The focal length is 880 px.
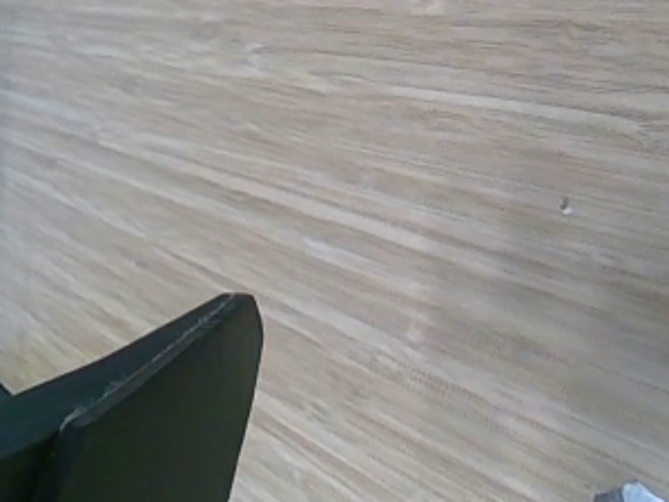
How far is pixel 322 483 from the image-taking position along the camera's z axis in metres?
0.246

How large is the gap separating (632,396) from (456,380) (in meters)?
0.049

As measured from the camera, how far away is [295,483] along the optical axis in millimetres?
257

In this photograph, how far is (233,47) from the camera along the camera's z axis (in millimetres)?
276

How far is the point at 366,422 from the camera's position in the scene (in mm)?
229

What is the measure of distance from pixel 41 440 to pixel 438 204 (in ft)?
0.421

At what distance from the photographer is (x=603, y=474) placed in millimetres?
169

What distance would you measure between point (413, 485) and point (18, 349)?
270mm

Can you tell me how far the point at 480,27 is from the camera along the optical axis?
0.630ft

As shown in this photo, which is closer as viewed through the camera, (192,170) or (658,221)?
(658,221)

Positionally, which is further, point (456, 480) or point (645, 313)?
point (456, 480)

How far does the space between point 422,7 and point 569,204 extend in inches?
2.54

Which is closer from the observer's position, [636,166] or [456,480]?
[636,166]

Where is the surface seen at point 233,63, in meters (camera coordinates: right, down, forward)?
(-0.030, -0.058, 0.276)

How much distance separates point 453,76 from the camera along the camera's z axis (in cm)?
19.9

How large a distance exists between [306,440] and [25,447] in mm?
167

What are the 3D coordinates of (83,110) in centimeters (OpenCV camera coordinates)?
(-9.8, -5.6, 36.6)

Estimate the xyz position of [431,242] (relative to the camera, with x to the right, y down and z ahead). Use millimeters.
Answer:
(23, -2, 208)

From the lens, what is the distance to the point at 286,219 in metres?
0.256

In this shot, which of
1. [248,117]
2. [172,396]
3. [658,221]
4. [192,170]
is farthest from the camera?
[192,170]

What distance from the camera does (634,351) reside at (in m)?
0.163

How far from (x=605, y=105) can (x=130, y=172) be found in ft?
0.692

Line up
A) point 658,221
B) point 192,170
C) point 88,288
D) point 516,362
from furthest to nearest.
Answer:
point 88,288, point 192,170, point 516,362, point 658,221
